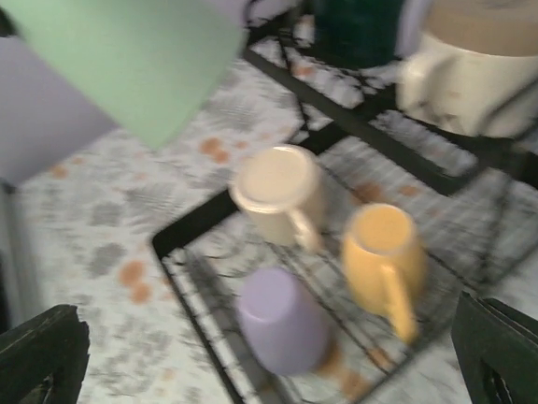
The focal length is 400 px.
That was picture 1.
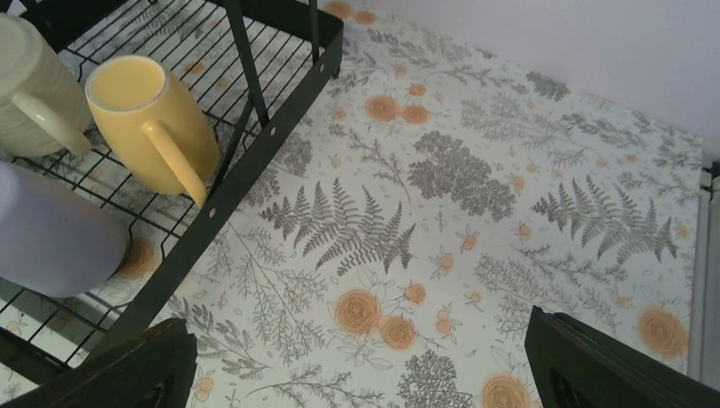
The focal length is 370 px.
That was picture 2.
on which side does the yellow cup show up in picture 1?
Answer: Right
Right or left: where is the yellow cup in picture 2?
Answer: Left
